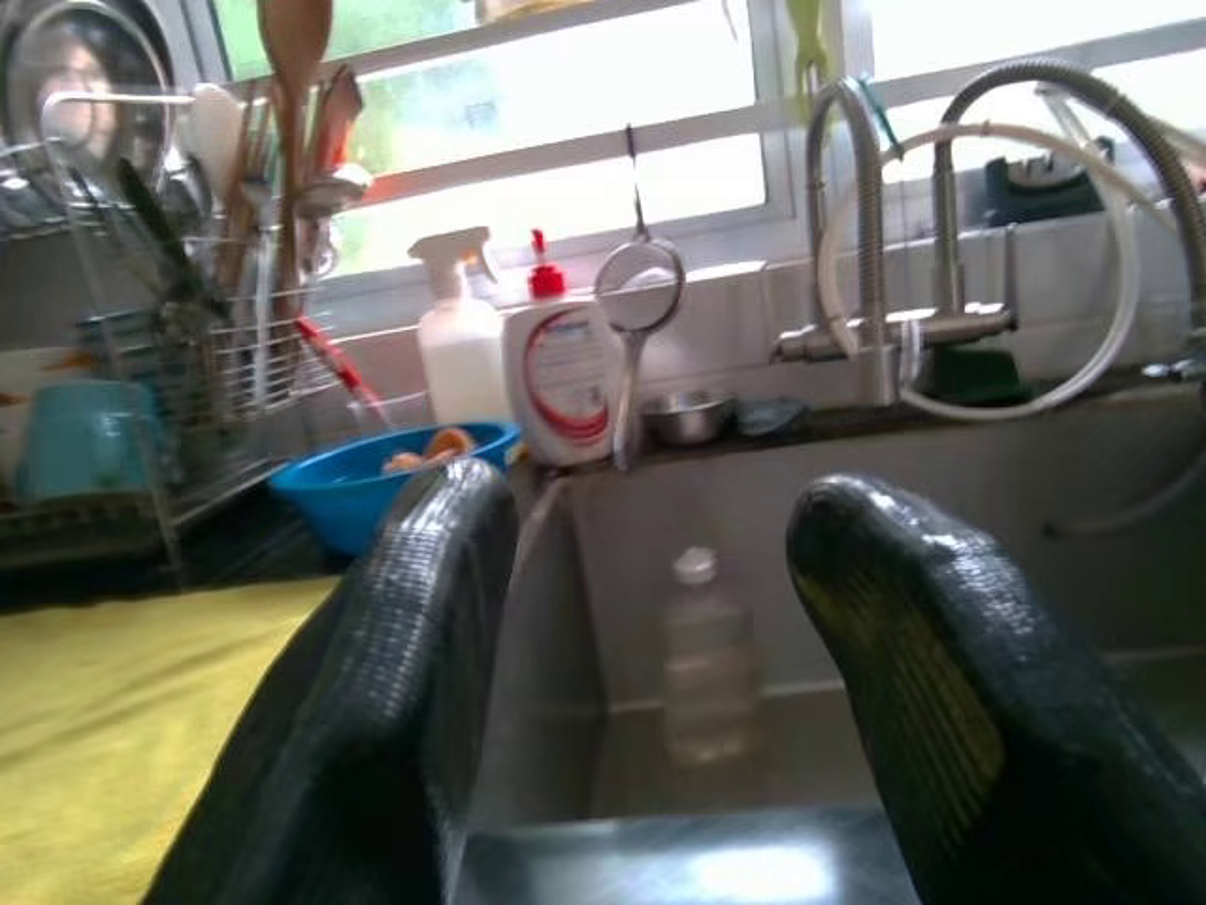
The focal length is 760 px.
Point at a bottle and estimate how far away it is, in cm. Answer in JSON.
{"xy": [713, 711], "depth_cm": 58.1}
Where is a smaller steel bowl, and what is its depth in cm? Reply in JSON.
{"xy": [684, 419], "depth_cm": 60.6}
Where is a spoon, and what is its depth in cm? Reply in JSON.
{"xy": [294, 29], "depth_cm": 51.1}
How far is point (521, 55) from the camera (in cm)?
66.9
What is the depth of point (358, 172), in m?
0.57
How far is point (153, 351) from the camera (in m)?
0.51
